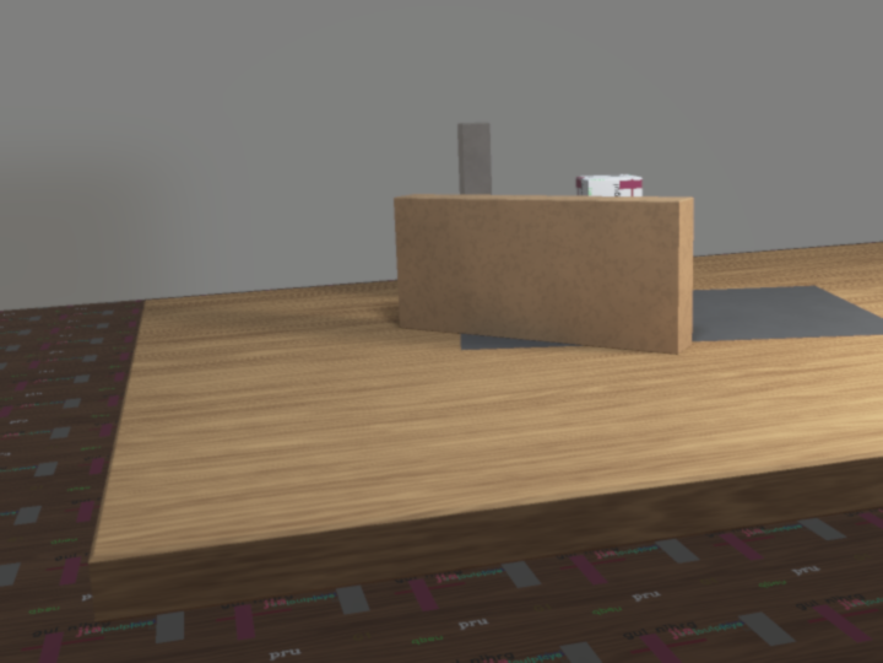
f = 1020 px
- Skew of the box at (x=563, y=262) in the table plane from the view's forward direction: 57 deg
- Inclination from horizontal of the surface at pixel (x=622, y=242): 90 deg
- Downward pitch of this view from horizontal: 12 deg
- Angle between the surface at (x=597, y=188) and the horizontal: 90 deg
